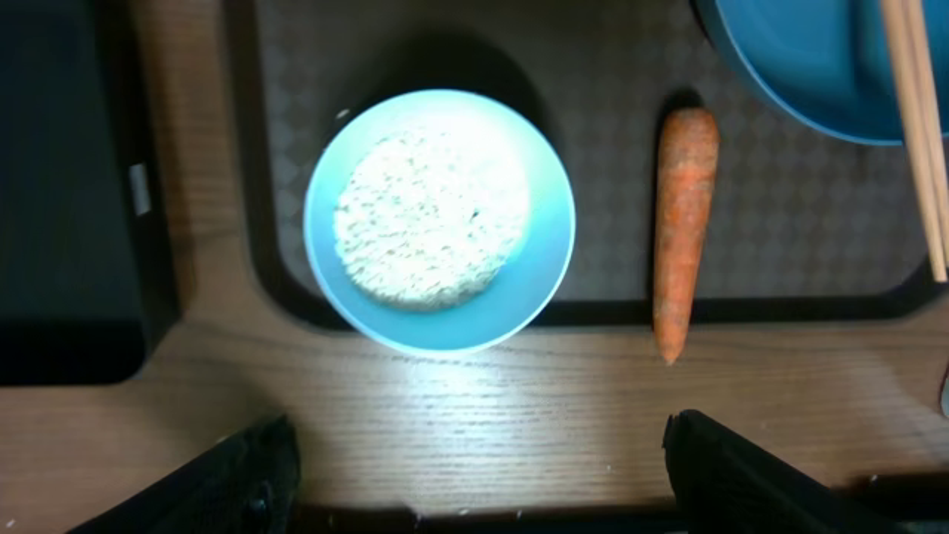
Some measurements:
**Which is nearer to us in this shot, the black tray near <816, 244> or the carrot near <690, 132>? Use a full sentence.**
Weighing the black tray near <816, 244> against the carrot near <690, 132> for camera distance, the nearer is the carrot.

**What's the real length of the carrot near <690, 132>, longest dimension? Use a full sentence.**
The span of the carrot near <690, 132> along its longest direction is 13.3 cm.

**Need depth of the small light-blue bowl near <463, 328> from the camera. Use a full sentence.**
The distance from the camera to the small light-blue bowl near <463, 328> is 24.2 cm.

